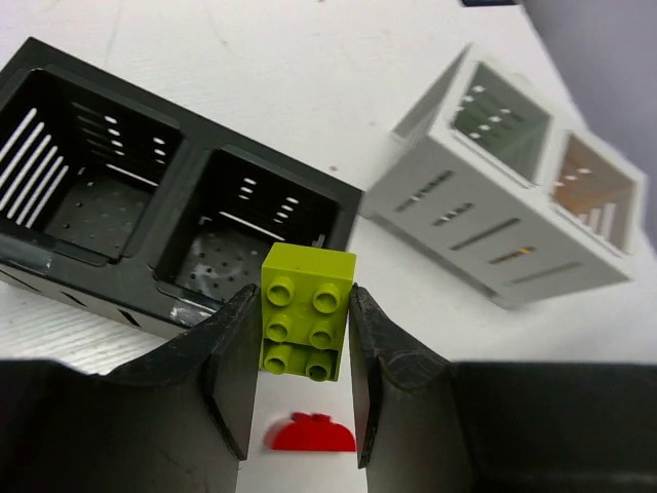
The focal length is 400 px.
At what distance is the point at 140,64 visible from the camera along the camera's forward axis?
0.352 meters

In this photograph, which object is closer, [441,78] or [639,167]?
[441,78]

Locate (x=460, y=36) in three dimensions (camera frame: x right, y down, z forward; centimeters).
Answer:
(17.7, -27.1, 50.5)

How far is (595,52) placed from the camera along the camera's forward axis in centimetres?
55.5

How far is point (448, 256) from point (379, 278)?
6.7 centimetres

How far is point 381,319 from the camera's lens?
107 mm

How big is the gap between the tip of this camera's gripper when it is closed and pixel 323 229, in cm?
9.6

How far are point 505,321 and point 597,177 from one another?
15.7cm

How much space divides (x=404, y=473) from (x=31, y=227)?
276mm

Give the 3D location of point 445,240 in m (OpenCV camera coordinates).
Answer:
(0.110, -0.008, 0.356)

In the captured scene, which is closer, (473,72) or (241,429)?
(241,429)

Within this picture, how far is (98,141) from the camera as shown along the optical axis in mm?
246

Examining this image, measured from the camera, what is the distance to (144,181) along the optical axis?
0.932ft

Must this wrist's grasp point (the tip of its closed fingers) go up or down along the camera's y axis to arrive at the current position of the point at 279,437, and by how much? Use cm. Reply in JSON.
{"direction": "down", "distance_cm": 11.2}

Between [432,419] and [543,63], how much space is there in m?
0.642

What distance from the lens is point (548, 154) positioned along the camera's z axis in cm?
29.7

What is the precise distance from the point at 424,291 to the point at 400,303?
2.9cm

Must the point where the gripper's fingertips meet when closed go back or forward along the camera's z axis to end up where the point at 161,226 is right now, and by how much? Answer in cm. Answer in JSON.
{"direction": "forward", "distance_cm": 4.2}

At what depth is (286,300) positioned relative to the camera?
0.446ft

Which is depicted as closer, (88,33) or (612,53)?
(88,33)

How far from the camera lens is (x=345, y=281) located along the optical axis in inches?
5.28

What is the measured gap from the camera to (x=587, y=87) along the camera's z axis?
573 mm

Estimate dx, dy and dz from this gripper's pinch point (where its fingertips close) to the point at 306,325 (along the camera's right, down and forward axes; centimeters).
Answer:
(0.0, 1.0, -0.7)

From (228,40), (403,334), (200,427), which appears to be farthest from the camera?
(228,40)

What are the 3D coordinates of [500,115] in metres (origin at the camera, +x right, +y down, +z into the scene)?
(0.150, -0.112, 0.333)

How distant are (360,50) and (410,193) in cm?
21.3

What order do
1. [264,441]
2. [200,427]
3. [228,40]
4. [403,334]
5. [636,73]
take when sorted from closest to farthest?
[200,427], [403,334], [264,441], [228,40], [636,73]
